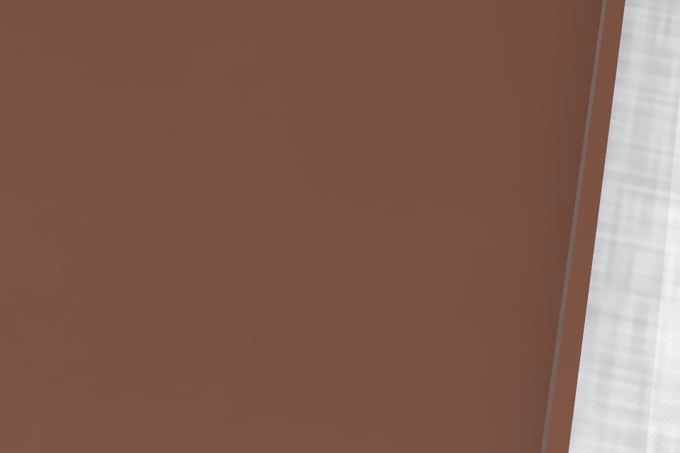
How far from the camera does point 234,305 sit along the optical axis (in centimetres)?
49.7

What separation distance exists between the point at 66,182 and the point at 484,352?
0.152 metres

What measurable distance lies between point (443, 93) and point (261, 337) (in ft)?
0.392

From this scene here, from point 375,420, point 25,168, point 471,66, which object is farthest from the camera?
point 471,66

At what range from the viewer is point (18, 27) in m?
0.558

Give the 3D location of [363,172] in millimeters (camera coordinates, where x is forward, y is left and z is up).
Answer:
(529, -8, 19)

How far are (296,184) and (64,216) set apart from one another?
0.258 ft

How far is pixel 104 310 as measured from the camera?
0.494 metres

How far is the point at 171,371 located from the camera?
0.482 m

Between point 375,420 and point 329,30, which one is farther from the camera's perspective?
point 329,30

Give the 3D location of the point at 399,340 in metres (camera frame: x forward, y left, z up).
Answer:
(0.493, -0.019, -0.036)

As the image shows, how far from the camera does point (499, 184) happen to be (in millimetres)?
530

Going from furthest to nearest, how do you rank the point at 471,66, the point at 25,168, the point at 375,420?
the point at 471,66, the point at 25,168, the point at 375,420

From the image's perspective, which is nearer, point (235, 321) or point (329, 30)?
point (235, 321)

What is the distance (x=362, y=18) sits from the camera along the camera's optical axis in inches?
22.40

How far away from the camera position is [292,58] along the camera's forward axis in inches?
21.91

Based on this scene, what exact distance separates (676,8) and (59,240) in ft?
0.813

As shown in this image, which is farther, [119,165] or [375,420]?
[119,165]

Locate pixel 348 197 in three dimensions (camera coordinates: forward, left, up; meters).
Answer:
(0.523, -0.003, 0.010)

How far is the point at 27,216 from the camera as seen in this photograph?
0.512 metres

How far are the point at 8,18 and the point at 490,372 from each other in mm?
219

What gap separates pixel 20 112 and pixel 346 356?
0.482 feet

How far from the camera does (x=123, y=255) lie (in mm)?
506
